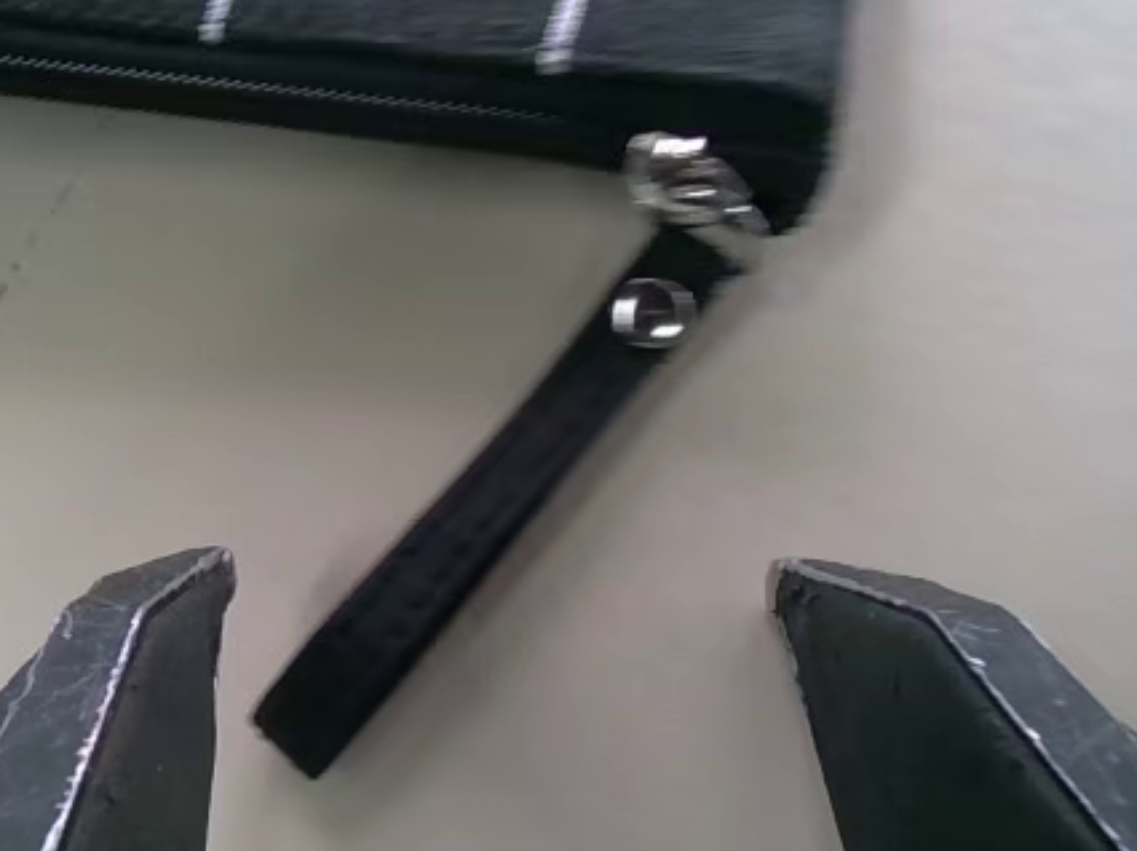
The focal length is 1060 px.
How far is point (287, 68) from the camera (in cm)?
12.4
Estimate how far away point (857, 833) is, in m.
0.09
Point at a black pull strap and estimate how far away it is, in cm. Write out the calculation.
Pixel: (397, 611)
Endpoints: (280, 748), (707, 248)
Apparent span = sqrt((707 - 280)**2 + (748 - 248)**2) = 658 px
Real span ~ 7.4 cm
Depth = focal length * real span / apparent span = 1060 * 7.4 / 658 = 11.9 cm
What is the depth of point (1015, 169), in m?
0.12
